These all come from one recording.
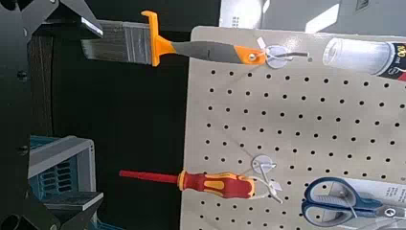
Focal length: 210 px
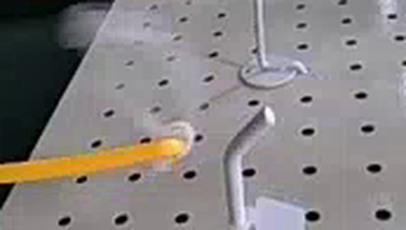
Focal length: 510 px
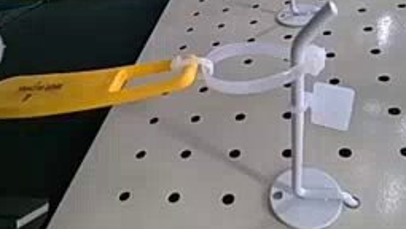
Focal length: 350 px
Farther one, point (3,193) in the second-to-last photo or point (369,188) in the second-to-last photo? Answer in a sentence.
Given point (3,193) in the second-to-last photo and point (369,188) in the second-to-last photo, the farther one from the lens is point (3,193) in the second-to-last photo.

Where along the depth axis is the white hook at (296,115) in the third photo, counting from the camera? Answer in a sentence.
From the lens, the white hook at (296,115) in the third photo is about 12.0 cm away.

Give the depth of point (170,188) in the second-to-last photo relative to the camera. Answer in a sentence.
Point (170,188) in the second-to-last photo appears at a camera distance of 24.4 cm.

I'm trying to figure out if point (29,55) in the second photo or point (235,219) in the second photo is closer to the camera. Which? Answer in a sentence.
In the depth comparison of point (29,55) in the second photo and point (235,219) in the second photo, the closer one is point (235,219) in the second photo.

